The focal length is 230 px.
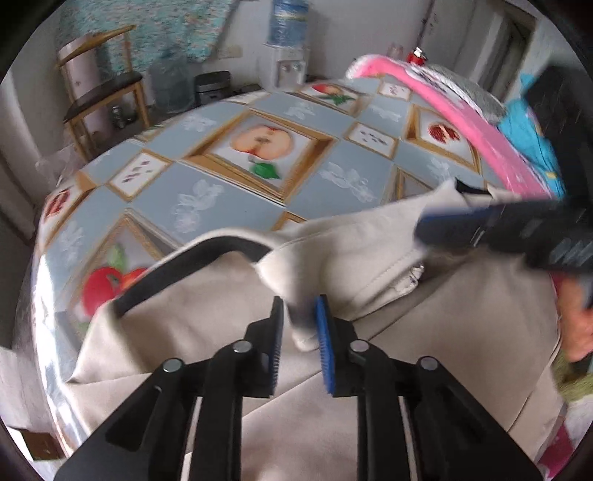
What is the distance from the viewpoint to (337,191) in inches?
8.28

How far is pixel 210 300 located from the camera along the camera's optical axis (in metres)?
0.136

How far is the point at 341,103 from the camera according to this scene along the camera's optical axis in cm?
31.8

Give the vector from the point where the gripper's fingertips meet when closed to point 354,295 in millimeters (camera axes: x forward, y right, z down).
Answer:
(6, 37, -5)

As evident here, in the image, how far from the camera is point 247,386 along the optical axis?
6.7cm

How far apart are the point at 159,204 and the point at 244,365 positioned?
6.89 inches

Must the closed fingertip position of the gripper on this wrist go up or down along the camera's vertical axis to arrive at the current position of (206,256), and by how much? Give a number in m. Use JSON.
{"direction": "up", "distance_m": 0.029}

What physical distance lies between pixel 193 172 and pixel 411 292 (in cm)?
22.2

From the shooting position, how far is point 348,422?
0.336ft

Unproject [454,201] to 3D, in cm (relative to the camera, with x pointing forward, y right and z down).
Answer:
(17.3, 15.0, -4.4)

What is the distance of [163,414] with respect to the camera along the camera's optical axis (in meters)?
0.044

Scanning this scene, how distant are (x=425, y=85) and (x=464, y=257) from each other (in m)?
0.466

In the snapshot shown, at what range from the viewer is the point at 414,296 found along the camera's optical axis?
139 mm

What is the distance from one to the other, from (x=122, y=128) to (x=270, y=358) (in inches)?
63.72

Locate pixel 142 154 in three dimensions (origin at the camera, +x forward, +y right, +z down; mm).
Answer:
(215, -186, -115)

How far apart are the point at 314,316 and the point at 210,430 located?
0.292ft

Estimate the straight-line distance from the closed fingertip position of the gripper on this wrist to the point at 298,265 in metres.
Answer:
0.025

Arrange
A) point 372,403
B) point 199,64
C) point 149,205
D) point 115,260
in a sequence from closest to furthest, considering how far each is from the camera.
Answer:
1. point 372,403
2. point 115,260
3. point 149,205
4. point 199,64

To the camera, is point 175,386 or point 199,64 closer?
point 175,386

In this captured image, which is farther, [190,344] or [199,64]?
[199,64]

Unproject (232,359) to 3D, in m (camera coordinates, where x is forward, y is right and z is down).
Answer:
(0.071, -0.022, 0.039)

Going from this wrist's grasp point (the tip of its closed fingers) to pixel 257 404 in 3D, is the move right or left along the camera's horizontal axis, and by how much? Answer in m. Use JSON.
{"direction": "left", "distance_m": 0.020}

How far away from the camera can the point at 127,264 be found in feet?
0.485

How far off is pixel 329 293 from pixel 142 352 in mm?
121

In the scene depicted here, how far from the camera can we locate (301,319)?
12.2 cm

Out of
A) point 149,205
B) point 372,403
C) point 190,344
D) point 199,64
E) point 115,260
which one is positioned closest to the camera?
point 372,403
